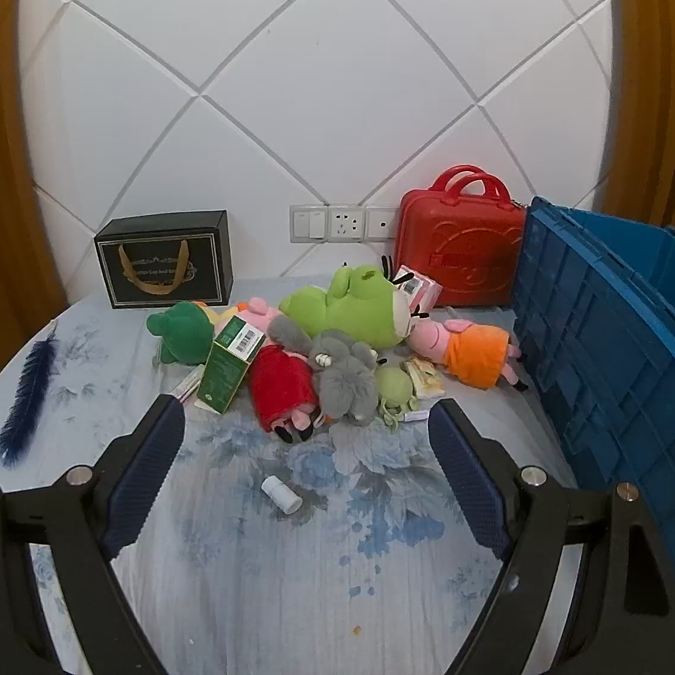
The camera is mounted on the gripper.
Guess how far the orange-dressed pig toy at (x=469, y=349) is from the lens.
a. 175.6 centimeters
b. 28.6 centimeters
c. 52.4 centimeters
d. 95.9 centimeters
c
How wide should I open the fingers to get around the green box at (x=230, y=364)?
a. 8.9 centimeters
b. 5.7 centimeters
b
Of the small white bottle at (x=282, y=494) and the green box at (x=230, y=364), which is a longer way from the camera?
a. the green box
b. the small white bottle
a
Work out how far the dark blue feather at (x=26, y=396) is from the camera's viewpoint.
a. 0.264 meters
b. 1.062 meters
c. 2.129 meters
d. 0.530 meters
d
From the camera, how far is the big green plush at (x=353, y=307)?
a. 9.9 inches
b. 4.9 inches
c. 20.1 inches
c
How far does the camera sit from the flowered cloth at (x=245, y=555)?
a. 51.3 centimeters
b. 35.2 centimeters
b
